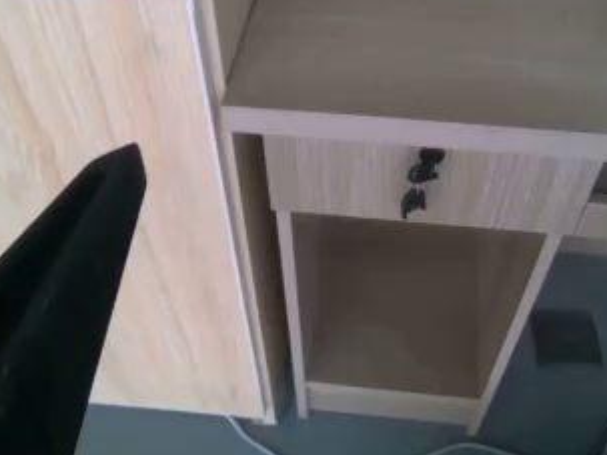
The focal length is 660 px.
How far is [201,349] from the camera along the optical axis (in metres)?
0.777

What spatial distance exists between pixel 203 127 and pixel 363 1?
0.612 feet

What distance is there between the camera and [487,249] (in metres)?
0.896

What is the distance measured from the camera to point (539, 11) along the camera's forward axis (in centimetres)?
55.1

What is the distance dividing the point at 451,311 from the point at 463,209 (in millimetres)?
431

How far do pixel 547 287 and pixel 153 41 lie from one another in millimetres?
862

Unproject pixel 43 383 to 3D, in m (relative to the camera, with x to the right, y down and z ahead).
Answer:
(-0.036, 0.022, 0.093)

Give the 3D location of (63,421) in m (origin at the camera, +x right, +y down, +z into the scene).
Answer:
(-0.036, 0.029, 0.100)

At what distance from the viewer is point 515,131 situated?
0.473m

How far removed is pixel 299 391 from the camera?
0.921m

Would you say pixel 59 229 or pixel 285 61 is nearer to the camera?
pixel 59 229

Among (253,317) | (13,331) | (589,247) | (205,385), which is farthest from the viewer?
(589,247)

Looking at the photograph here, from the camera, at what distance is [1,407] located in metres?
0.082

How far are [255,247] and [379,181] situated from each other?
0.166 meters

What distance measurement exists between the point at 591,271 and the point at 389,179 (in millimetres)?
718

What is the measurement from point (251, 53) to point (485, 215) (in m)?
0.245

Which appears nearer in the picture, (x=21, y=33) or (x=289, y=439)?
(x=21, y=33)

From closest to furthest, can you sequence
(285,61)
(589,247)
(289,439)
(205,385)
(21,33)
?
(21,33) < (285,61) < (205,385) < (289,439) < (589,247)

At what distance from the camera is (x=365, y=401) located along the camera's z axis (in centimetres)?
94.6

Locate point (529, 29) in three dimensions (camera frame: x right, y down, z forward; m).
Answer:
(0.193, -0.169, 0.537)

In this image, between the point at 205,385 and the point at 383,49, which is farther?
the point at 205,385

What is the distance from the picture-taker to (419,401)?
922 mm

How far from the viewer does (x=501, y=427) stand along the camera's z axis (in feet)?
3.194
